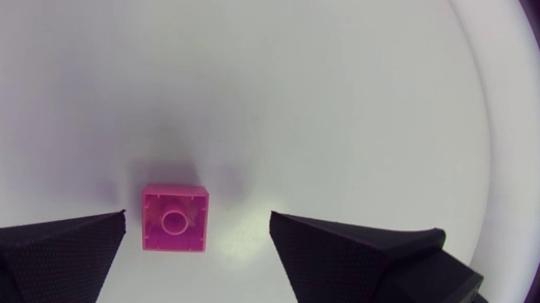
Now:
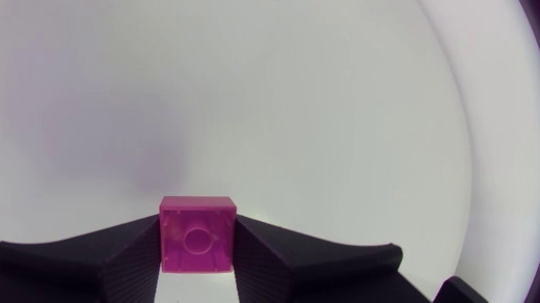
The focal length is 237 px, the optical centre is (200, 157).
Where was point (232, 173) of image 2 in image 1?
[245, 166]
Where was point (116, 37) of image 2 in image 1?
[106, 10]
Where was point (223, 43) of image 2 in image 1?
[232, 11]
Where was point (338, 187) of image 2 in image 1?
[364, 180]
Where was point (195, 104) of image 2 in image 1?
[200, 82]
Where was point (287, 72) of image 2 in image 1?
[307, 46]
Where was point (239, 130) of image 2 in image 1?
[253, 113]
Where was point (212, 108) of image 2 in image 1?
[220, 87]
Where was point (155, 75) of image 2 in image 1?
[151, 50]
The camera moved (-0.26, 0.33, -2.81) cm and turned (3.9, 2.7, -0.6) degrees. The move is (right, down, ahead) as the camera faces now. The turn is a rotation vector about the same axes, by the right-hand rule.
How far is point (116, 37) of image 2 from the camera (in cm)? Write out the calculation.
In image 1: (106, 10)
Lens distortion: too large to triangulate
Estimated depth ≈ 15.1 cm
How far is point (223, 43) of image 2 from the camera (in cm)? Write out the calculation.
In image 1: (232, 11)
Lens distortion: too large to triangulate
Estimated depth ≈ 16.3 cm
